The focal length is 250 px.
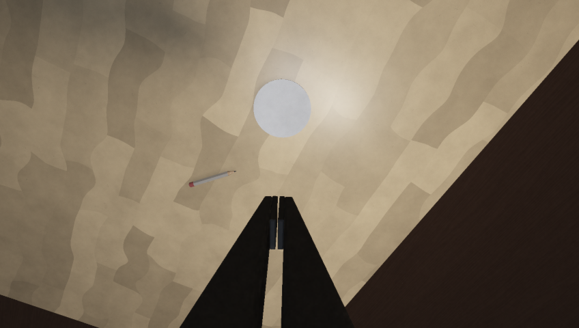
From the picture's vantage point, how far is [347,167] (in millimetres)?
423

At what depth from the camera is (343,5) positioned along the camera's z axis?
13.18 inches

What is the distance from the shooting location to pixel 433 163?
0.42m

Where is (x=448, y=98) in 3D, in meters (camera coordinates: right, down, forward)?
(0.240, -0.098, 0.377)

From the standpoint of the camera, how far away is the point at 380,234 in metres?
0.47

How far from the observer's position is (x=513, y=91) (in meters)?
0.37

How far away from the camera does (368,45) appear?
352mm

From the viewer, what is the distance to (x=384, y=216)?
0.46m

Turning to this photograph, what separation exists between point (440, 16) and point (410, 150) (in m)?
0.19

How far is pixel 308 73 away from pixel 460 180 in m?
1.33

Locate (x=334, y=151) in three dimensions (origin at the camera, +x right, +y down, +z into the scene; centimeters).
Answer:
(7.5, -2.1, 41.3)

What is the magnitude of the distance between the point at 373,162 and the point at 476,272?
169.6cm

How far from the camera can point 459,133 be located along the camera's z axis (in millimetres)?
396

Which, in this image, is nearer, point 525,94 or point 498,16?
point 498,16

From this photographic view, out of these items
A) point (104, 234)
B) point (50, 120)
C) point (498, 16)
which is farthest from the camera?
point (104, 234)

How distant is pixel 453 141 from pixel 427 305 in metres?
1.75

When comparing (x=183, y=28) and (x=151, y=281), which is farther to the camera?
(x=151, y=281)
